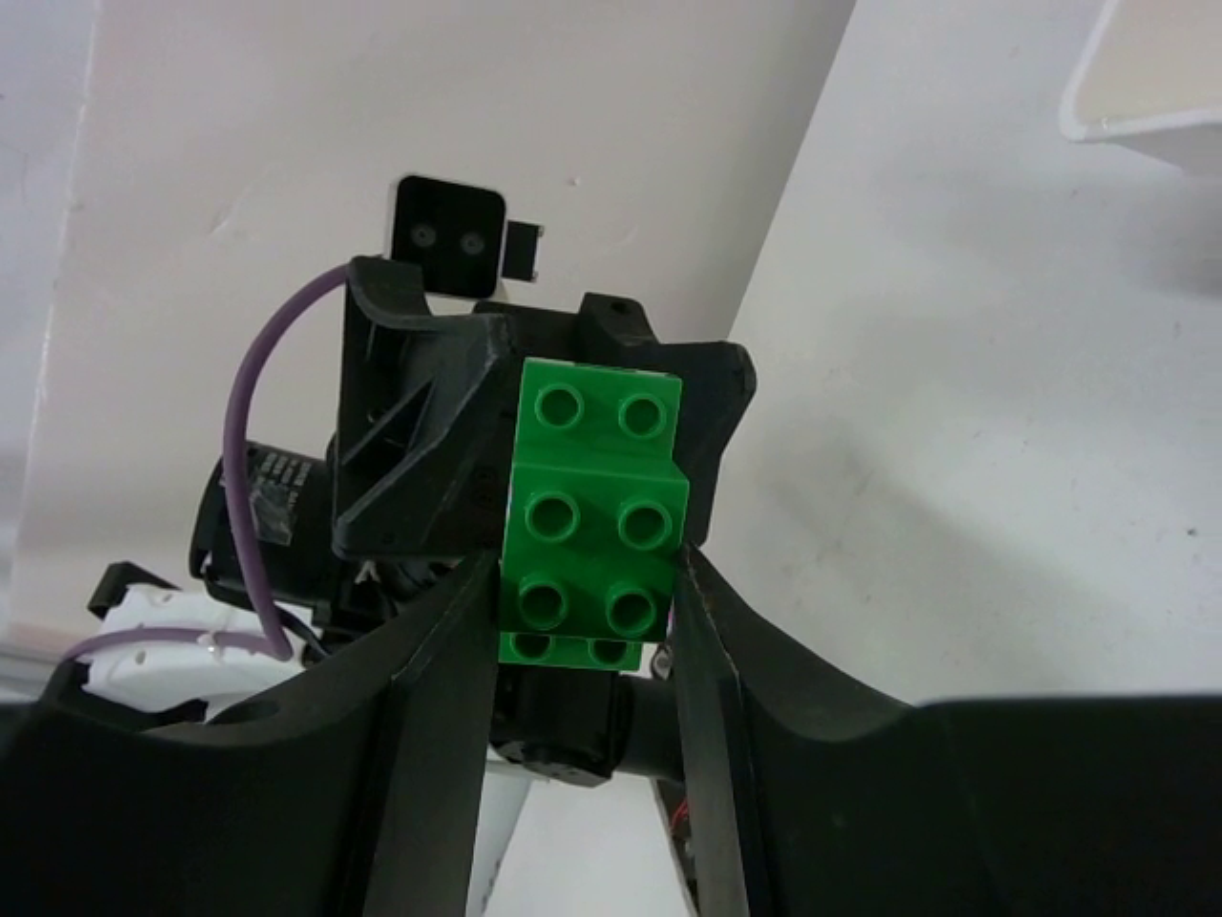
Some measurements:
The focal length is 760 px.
### Width of the green lego at 596,482 please. [mm]
Just about 32 millimeters.

### What's the biggest dimension of the green lego at 596,482, in mm?
Probably 59 millimeters.

